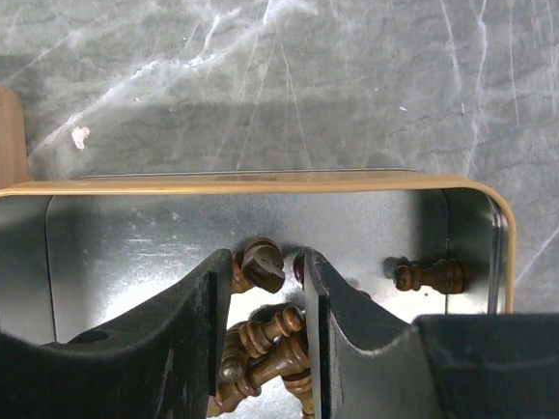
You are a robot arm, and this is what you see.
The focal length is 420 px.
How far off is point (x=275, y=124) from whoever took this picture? Around 0.187 m
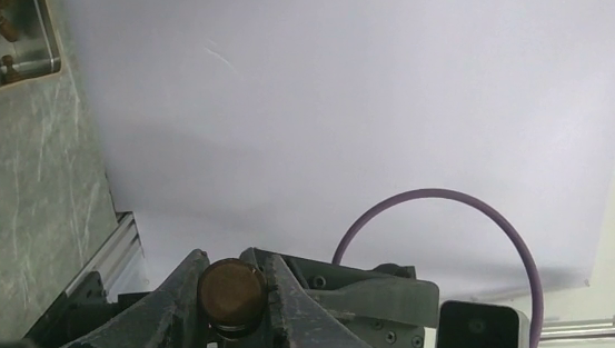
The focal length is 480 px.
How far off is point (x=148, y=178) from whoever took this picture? Around 0.811 m
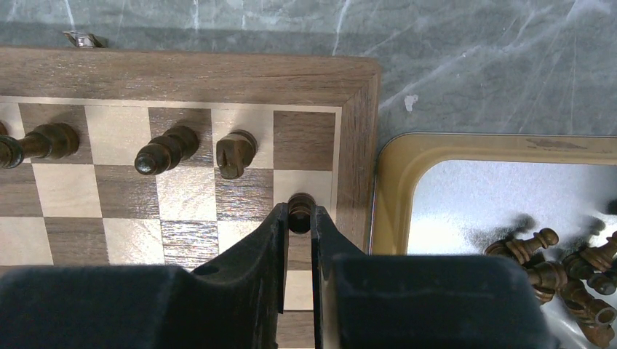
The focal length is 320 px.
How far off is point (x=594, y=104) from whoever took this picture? Around 0.187 m
